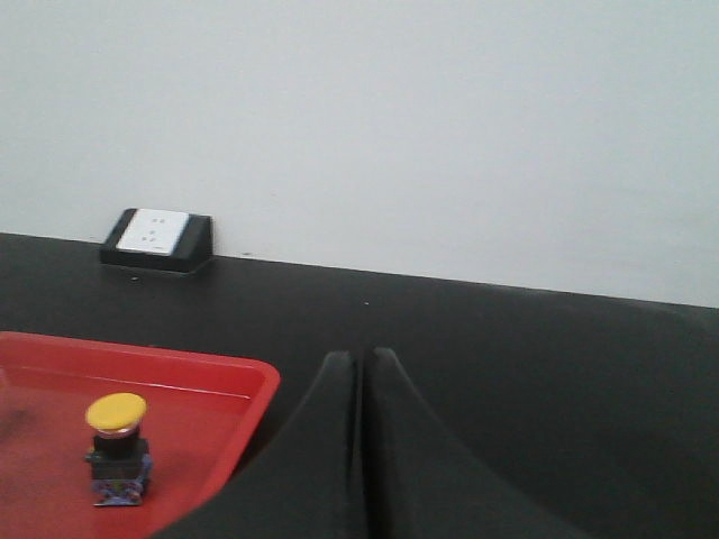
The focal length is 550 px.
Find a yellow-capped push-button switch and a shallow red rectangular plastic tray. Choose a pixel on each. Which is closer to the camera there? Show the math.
Yellow-capped push-button switch: pixel (118, 410), depth ≈ 39.5 cm
Shallow red rectangular plastic tray: pixel (208, 401), depth ≈ 54.0 cm
Compare the depths: 39.5 < 54.0
Closer to the camera: yellow-capped push-button switch
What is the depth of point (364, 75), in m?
0.80
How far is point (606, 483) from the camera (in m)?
0.46
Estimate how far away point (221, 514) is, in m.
0.06
